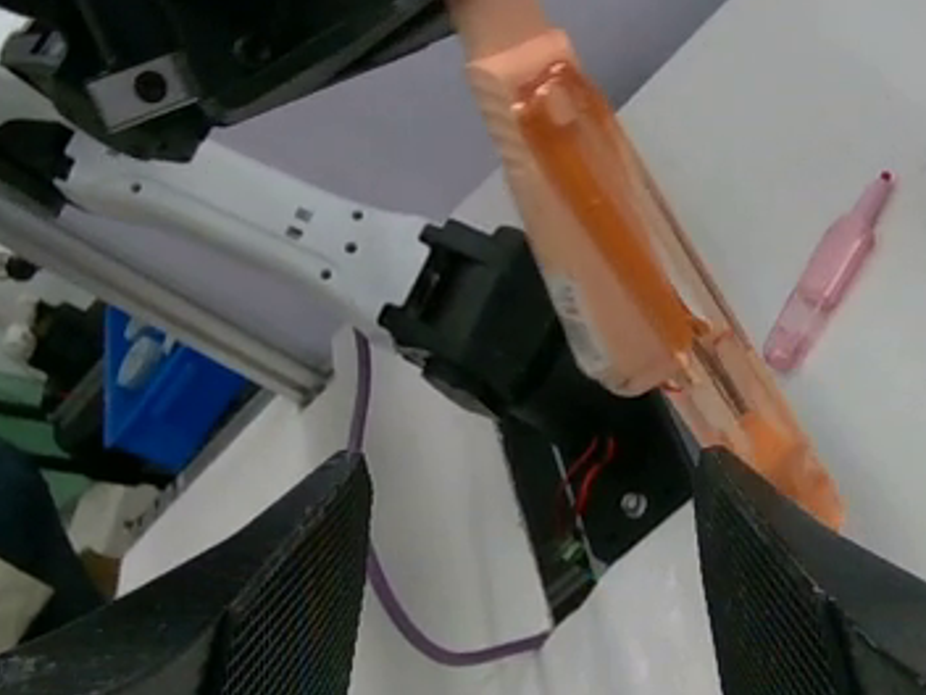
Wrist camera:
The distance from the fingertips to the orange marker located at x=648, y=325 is 0.028 metres.
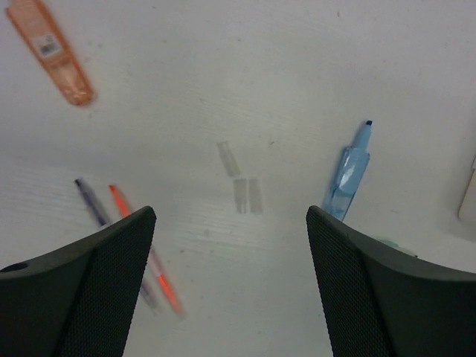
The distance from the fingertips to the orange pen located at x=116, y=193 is 0.147 metres.
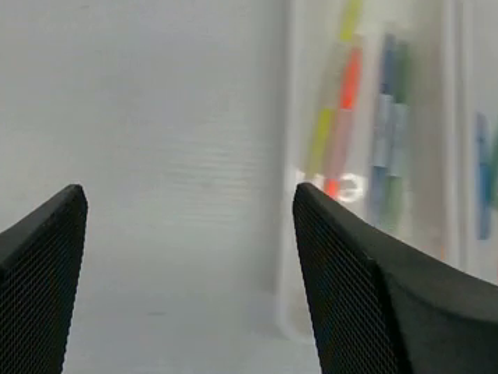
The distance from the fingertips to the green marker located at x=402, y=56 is 0.268 metres.
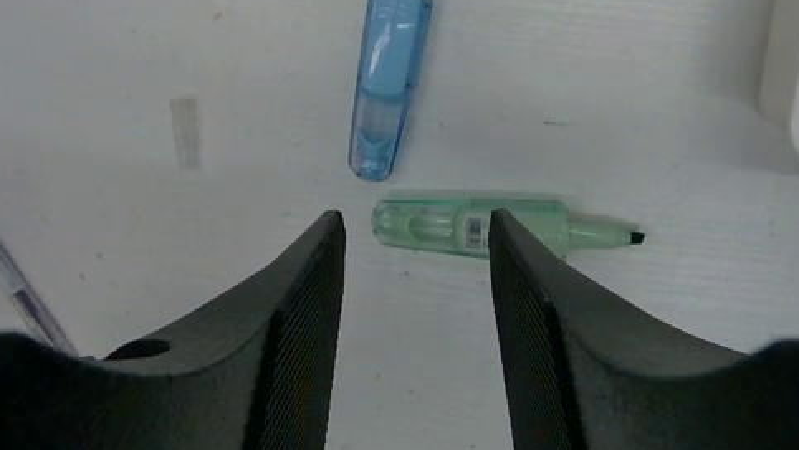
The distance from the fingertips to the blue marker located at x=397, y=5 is 0.140 metres.
